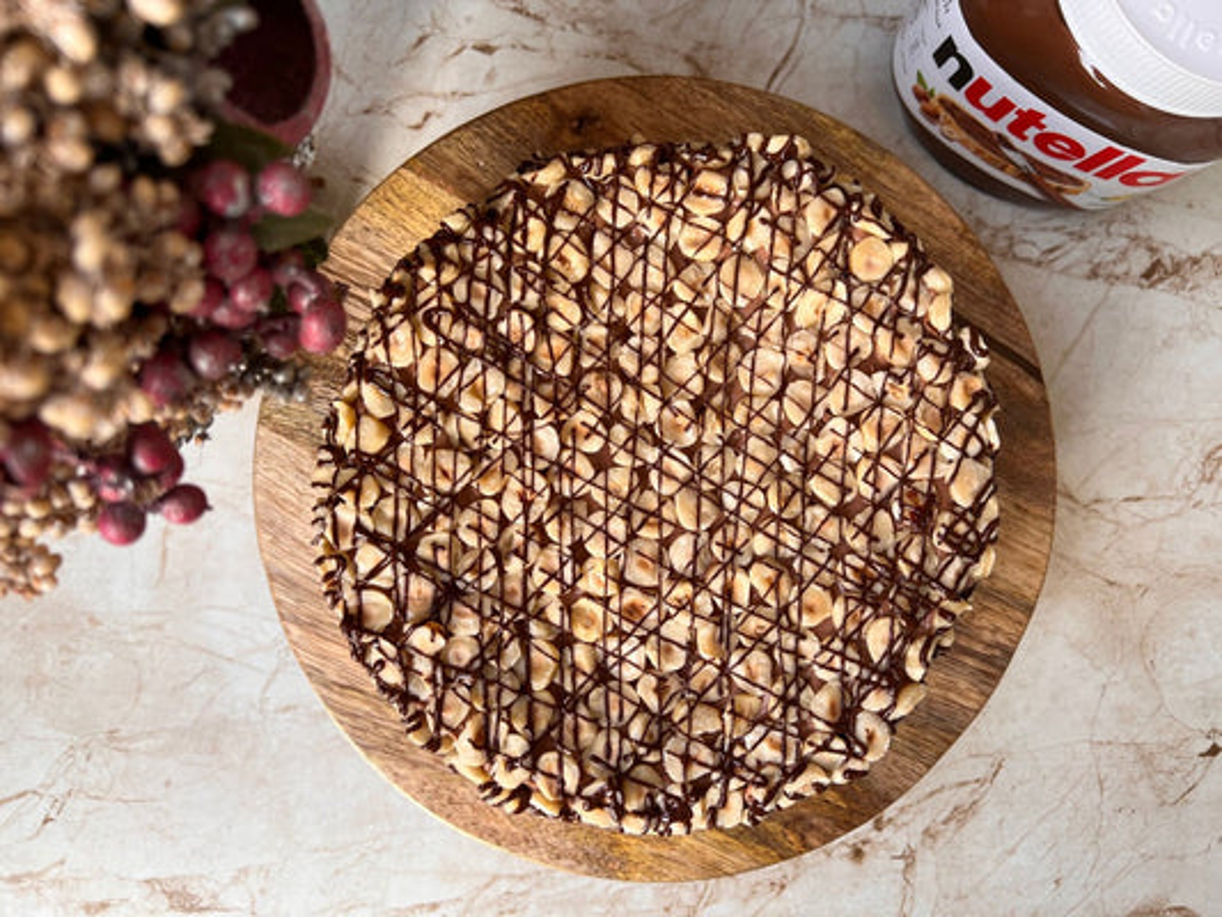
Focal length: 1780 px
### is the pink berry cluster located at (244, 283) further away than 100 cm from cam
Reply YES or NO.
NO

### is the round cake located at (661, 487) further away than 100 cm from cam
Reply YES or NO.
NO

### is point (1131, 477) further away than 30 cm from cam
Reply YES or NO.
YES

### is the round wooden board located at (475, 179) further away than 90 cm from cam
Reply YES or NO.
NO

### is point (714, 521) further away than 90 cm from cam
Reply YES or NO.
NO

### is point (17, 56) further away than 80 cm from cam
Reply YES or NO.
NO

